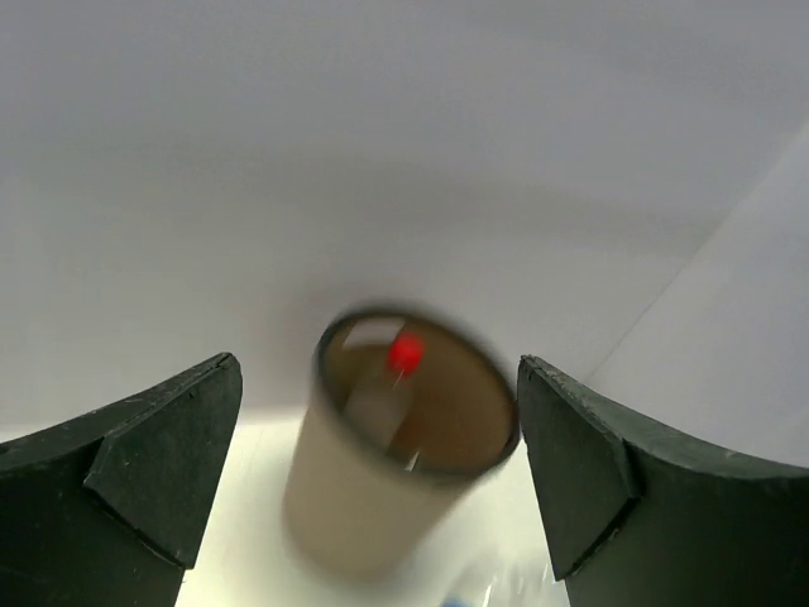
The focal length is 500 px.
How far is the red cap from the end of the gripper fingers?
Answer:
33.4 centimeters
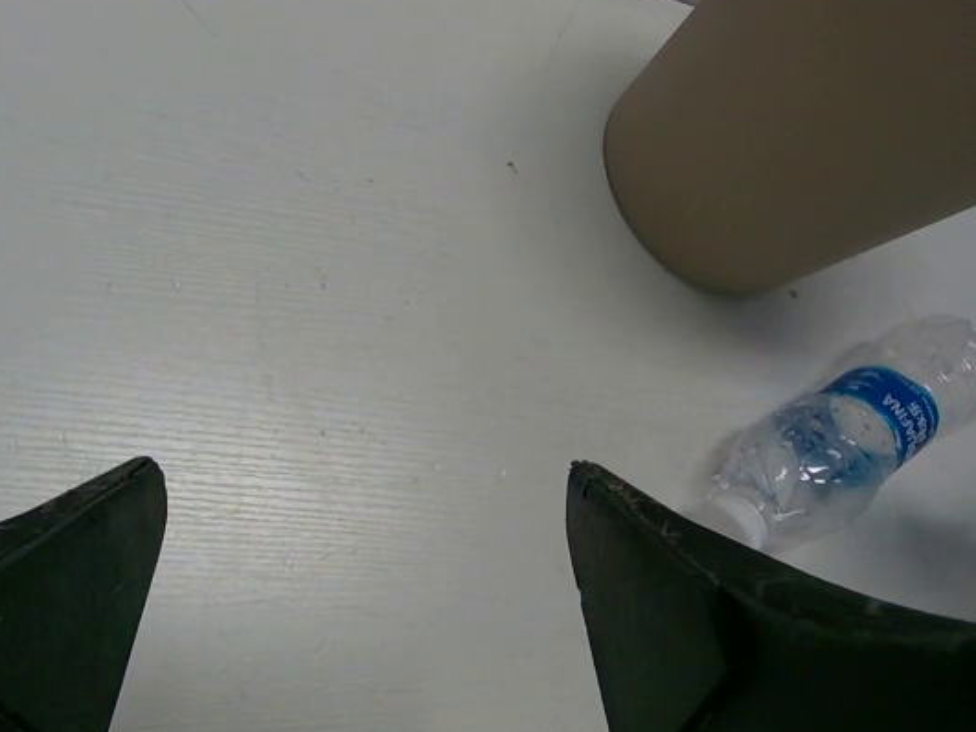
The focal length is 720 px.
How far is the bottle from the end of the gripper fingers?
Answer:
29.6 centimeters
